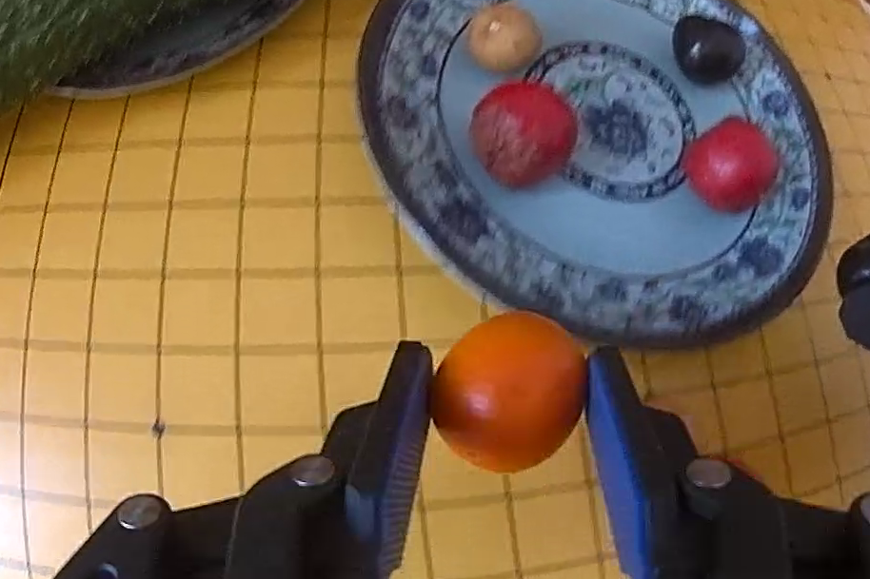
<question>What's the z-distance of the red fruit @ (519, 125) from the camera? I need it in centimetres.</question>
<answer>16.0 cm.</answer>
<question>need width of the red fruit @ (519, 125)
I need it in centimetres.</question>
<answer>3.0 cm.</answer>
